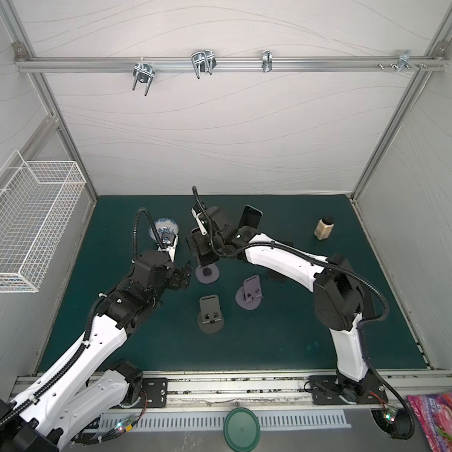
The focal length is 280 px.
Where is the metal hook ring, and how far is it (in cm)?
(266, 64), 79.8 cm
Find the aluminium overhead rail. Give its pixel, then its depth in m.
(220, 63), 0.802 m
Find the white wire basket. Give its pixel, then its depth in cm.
(8, 241), 69.4 cm
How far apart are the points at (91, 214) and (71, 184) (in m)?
0.483
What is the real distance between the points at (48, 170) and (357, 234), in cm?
112.7
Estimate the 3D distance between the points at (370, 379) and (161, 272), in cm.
55.9
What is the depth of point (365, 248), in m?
1.100
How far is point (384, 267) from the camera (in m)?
1.067
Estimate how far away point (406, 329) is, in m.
0.878
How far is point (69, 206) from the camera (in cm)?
74.1
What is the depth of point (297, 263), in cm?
57.3
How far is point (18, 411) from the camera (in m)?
0.395
